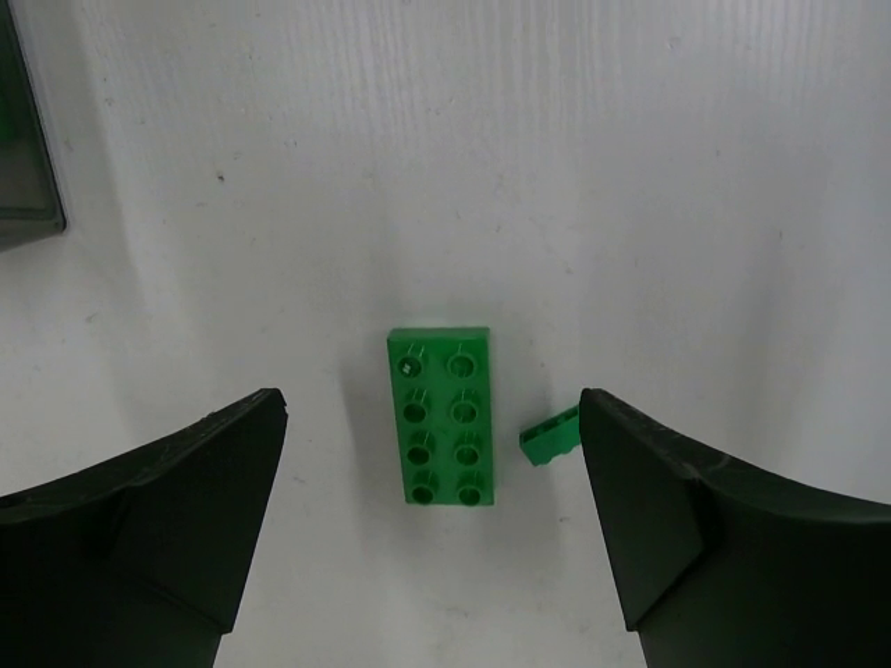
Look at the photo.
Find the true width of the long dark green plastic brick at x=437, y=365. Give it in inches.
1.2 in, roughly.
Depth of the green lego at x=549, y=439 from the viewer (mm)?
177 mm or so.
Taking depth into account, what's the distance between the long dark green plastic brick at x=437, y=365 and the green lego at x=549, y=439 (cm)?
That's roughly 4.4 cm.
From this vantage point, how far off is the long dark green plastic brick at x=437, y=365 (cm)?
It's about 16.9 cm away.
